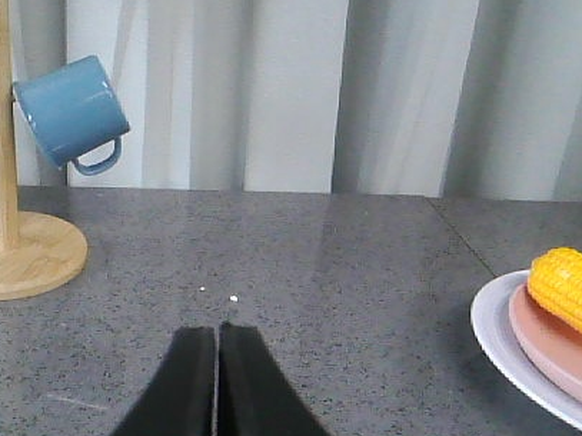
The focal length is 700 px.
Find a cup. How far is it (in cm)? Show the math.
Pixel: (70, 106)
Opposite edges: (36, 137), (117, 100)
Apparent size = √((117 - 36)² + (137 - 100)²) = 89 px
True size ≈ 6.5 cm
Distance = focal length · true size / apparent size = 700 · 6.5 / 89 = 51.1 cm
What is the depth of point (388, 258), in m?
0.64
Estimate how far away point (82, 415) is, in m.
0.42
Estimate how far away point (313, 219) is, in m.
0.70
